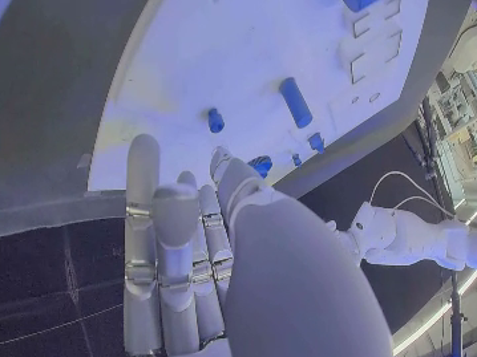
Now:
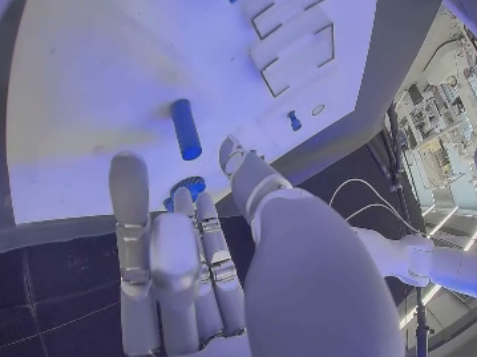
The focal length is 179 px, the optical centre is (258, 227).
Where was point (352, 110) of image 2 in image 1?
[397, 100]
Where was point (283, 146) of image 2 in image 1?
[339, 131]
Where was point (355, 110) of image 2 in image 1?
[399, 100]
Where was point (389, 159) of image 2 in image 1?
[424, 148]
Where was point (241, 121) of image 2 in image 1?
[317, 103]
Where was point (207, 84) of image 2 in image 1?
[306, 67]
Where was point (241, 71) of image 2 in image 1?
[330, 60]
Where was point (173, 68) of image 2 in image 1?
[288, 48]
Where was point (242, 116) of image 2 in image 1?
[320, 99]
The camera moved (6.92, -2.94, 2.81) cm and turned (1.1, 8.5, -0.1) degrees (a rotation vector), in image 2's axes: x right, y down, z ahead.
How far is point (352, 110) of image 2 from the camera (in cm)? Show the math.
Same point in image 1: (397, 100)
Lens distortion: too large to triangulate
Estimated depth ≈ 30.3 cm
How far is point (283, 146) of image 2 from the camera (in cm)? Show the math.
Same point in image 1: (339, 131)
Lens distortion: too large to triangulate
Estimated depth ≈ 32.1 cm
